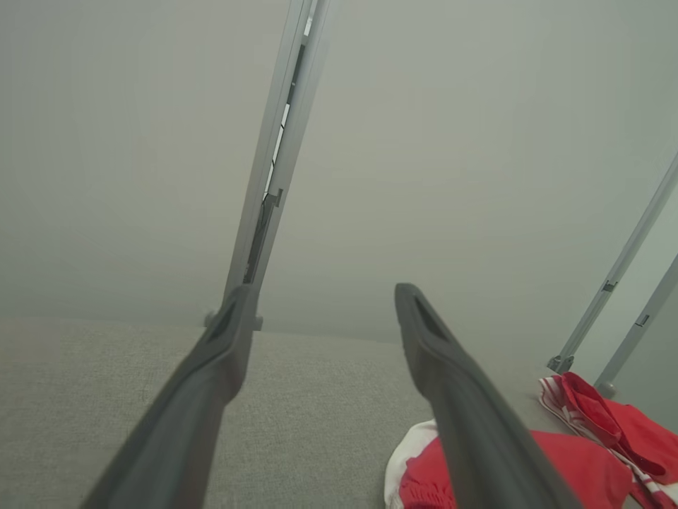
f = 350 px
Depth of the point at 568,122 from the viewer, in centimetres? 78.5 centimetres
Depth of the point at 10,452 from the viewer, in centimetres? 18.9 centimetres
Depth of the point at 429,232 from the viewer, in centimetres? 77.3 centimetres
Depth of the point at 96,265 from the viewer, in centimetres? 56.5 centimetres
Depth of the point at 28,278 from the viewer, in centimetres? 53.5 centimetres
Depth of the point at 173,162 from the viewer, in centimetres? 55.3 centimetres
